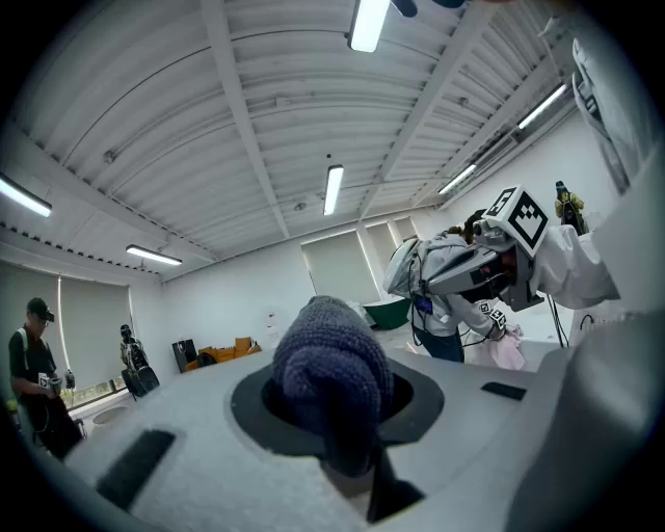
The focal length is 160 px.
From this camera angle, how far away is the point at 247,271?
3510 millimetres

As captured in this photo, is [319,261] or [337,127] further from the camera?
[319,261]

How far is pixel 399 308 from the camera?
318.4cm

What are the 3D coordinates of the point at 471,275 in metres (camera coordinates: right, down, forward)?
(0.176, 0.012, 0.159)

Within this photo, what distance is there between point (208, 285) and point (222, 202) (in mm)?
2450

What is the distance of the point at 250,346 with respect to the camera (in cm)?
309.8

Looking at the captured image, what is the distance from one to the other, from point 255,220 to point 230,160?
4.814 feet

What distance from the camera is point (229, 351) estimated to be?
290.9cm

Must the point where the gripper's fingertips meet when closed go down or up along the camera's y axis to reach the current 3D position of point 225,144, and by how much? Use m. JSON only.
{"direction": "up", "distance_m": 1.275}

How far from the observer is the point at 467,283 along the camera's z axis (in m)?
0.164

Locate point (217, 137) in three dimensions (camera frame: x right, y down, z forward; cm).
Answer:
(-109.1, -123.1, 104.2)

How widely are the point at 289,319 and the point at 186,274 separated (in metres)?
3.000

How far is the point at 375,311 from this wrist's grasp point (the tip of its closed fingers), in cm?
341.2

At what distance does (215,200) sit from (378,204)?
3.536 meters

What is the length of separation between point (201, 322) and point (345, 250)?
4.095 metres

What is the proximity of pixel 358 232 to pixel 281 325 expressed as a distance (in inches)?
120.50

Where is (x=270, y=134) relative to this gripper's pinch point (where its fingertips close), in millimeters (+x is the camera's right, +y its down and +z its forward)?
(-637, -1410, 1161)

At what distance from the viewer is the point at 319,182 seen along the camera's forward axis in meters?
2.344

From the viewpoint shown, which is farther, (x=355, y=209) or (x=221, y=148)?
(x=355, y=209)

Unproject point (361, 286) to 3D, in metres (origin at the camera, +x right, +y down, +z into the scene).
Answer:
(0.738, 0.511, 3.890)

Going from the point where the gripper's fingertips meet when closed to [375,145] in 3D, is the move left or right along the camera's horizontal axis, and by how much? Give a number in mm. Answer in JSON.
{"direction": "right", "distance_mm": 612}

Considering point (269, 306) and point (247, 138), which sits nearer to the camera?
point (247, 138)

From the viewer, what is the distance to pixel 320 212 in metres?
3.342

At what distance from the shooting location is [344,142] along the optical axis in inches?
66.43

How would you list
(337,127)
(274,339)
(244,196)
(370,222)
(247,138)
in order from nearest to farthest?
(247,138)
(337,127)
(244,196)
(274,339)
(370,222)

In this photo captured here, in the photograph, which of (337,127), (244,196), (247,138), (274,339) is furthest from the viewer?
(274,339)

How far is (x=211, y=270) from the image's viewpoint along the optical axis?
11.048 feet
